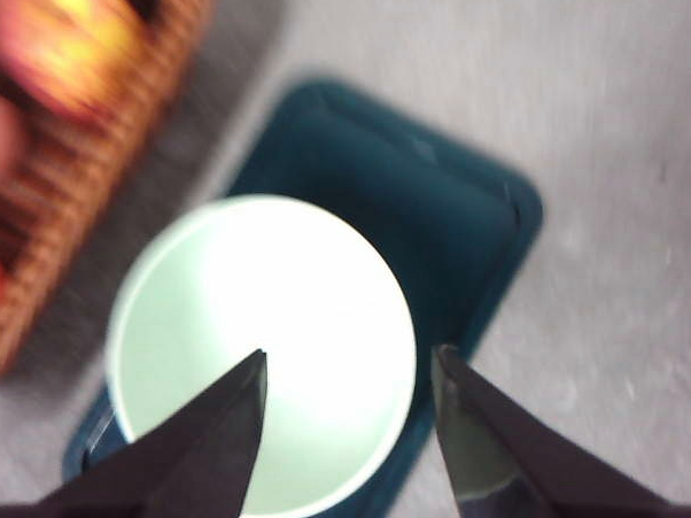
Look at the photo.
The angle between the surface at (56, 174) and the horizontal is 8°.
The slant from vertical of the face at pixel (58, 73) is 41°.
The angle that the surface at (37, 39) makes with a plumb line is 76°.
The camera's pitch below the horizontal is 80°.
